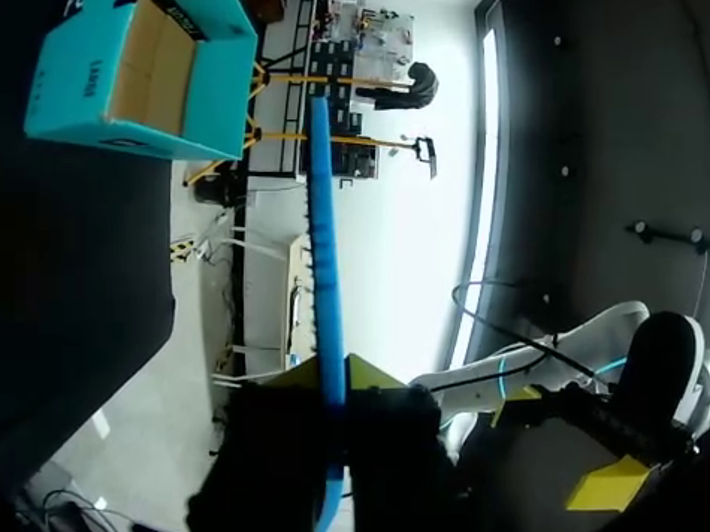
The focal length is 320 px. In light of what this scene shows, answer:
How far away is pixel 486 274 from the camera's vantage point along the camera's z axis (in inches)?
116.65

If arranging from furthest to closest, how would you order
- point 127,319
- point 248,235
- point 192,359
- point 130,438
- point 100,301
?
point 248,235, point 192,359, point 130,438, point 127,319, point 100,301

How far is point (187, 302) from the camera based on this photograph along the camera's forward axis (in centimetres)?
216.5

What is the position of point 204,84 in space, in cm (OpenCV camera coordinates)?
(-31.1, -37.6, 52.1)

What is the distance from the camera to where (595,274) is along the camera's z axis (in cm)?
232.4

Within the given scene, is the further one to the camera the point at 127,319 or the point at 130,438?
the point at 130,438

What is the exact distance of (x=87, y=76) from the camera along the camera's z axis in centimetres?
16.5

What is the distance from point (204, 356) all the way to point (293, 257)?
121.7 centimetres

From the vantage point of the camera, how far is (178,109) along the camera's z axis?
1.671 ft

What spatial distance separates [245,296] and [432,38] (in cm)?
354.3

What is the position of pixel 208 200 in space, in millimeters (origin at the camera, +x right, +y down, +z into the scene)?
(-1101, -481, 2156)

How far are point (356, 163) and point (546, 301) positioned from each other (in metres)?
2.525

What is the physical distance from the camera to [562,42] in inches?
89.57

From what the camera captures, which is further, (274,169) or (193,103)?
(274,169)

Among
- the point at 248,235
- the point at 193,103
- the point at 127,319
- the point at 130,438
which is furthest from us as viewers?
the point at 248,235

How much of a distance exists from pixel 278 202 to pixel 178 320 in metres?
1.524

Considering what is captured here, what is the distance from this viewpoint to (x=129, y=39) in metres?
0.293

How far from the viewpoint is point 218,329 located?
113.00 inches

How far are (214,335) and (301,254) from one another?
1.153 m

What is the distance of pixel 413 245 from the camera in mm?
3167

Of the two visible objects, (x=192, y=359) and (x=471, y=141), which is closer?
(x=192, y=359)

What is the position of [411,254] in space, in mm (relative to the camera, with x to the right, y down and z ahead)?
(581, -111, 3187)

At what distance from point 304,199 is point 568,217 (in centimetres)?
274.7
